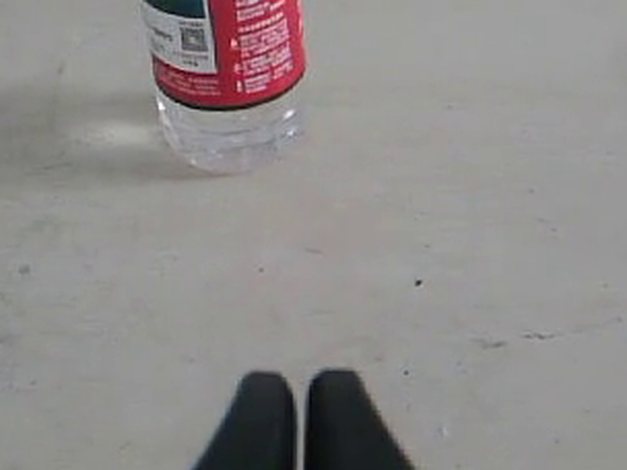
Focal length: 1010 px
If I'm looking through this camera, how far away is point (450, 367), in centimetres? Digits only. 33.6
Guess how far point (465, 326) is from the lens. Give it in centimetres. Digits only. 35.0
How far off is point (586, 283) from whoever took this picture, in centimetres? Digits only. 36.1
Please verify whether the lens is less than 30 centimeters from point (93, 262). no
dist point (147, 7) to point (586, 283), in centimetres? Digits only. 19.1
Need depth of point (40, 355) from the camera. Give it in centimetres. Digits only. 35.2
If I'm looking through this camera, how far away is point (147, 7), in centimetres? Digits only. 38.2
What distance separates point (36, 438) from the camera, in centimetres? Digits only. 32.6
